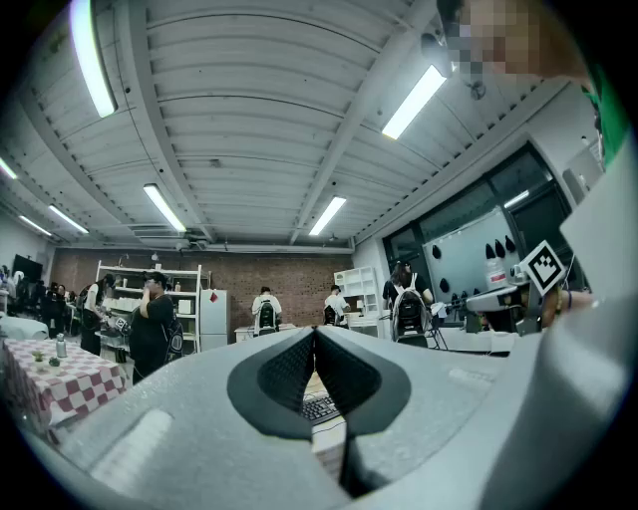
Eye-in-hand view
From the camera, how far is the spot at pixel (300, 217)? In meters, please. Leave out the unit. 2.85
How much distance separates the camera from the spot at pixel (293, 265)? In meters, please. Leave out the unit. 3.99
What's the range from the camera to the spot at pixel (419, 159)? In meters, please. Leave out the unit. 1.78
